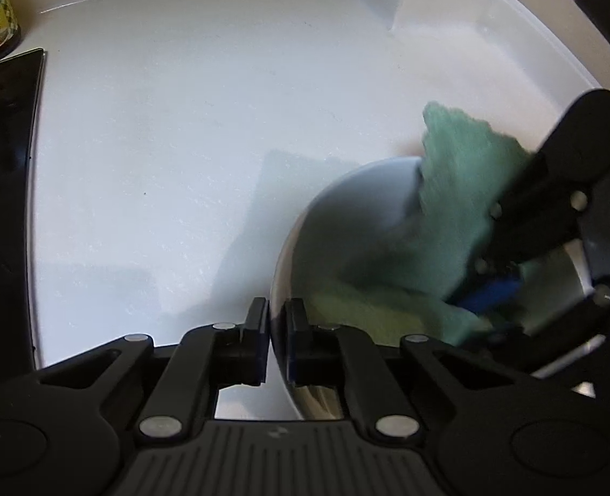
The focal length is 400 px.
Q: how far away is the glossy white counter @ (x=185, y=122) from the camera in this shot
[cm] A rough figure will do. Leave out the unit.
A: 28
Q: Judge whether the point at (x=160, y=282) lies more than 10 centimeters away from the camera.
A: Yes.
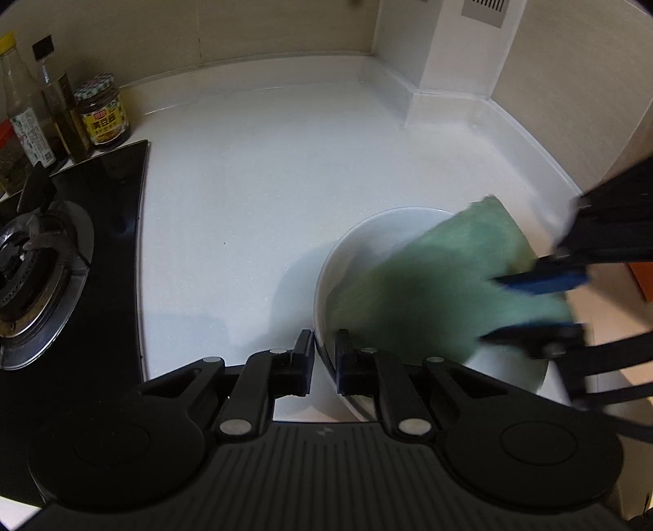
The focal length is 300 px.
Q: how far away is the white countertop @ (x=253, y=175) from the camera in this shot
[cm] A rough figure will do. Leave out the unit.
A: 31
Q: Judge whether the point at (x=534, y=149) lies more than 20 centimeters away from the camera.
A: Yes.
